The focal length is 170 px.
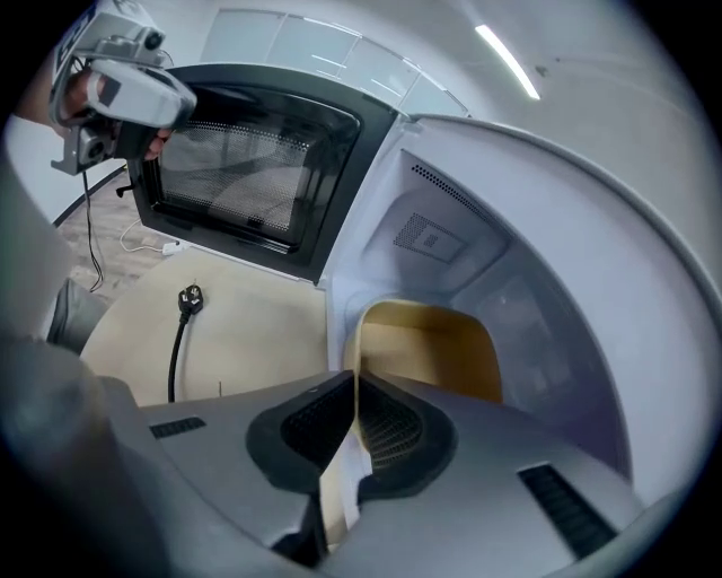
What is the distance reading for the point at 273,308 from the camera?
22.3 cm

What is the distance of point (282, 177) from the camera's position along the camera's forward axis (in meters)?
0.153

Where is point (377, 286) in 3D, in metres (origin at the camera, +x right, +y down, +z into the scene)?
(0.027, -0.001, 0.263)

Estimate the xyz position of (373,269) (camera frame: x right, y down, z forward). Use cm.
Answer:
(2.1, -2.6, 24.7)

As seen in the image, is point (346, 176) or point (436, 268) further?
point (436, 268)

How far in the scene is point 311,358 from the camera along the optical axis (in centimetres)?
20.8

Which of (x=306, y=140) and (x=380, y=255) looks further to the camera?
(x=380, y=255)

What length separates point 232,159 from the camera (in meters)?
0.132

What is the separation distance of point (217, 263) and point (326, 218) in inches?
7.43

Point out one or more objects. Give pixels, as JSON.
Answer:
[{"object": "cream-yellow food container", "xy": [434, 346]}]

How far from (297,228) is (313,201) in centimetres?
4.3

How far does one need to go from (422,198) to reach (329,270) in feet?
0.490

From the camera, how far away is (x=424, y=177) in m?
0.140

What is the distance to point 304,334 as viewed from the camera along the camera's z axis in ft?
0.728

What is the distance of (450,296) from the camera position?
32.8 centimetres

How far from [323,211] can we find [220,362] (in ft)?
0.688

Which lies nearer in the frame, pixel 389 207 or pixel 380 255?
pixel 389 207

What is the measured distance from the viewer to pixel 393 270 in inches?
10.27
